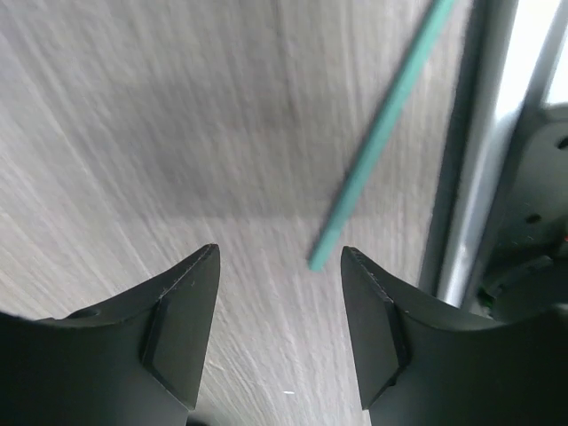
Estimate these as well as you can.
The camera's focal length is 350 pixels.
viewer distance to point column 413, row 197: 16.0 centimetres
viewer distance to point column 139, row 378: 7.0 centimetres
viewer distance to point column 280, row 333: 23.9 centimetres
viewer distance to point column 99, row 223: 17.0 centimetres
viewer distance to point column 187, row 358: 10.3 centimetres
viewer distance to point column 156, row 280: 10.3 centimetres
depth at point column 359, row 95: 12.7 centimetres
